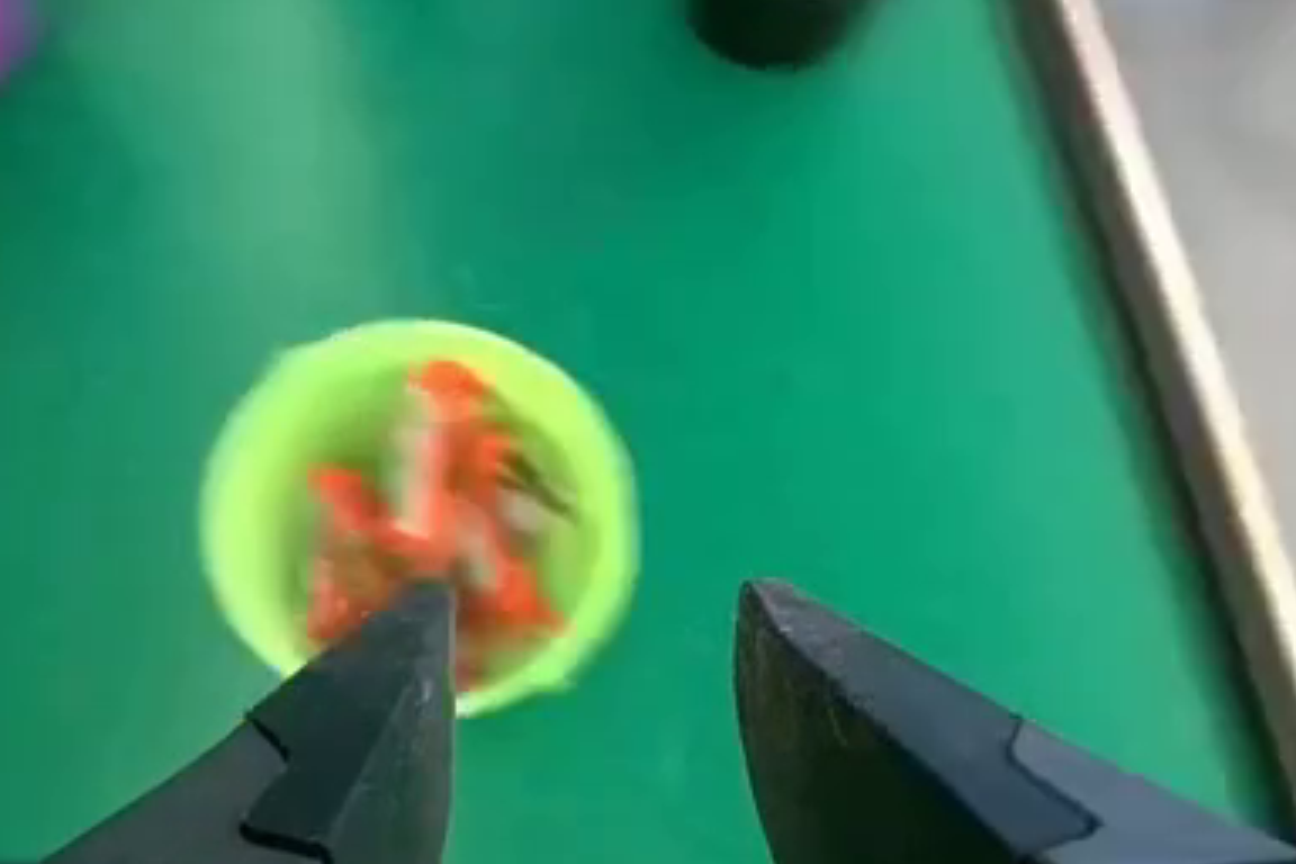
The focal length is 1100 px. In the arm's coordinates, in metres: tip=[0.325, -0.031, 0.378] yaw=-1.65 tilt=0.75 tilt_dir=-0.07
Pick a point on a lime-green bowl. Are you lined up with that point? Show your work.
Lime-green bowl: pixel (315, 413)
Where the gripper would land if it went straight down: (550, 846)
Gap right in the image ~ -0.093 m
Gap up in the image ~ 0.157 m
Image right, in the arm's axes = (cos(yaw), sin(yaw)) = (cos(-1.65), sin(-1.65)) = (-0.079, -0.997)
Image up, in the arm's axes = (-sin(yaw), cos(yaw)) = (0.997, -0.079)
Move = gap right * image right + gap up * image up = -0.093 * (-0.079, -0.997) + 0.157 * (0.997, -0.079) = (0.164, 0.080) m
Target = tip + move = (0.325, -0.031) + (0.164, 0.080) = (0.489, 0.049) m
Length of the move = sqrt(0.164**2 + 0.080**2) = 0.182 m
Lined up (within 0.02 m)? 0.182 >= 0.02, so no
